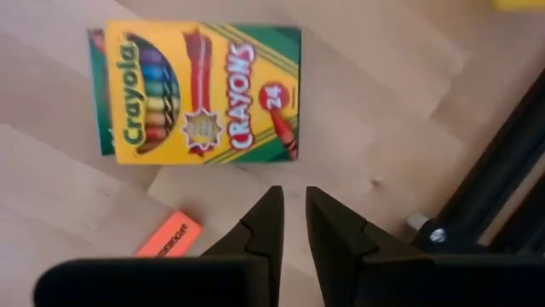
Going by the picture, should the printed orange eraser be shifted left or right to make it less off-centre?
Right.
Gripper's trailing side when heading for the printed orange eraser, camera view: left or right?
Right.
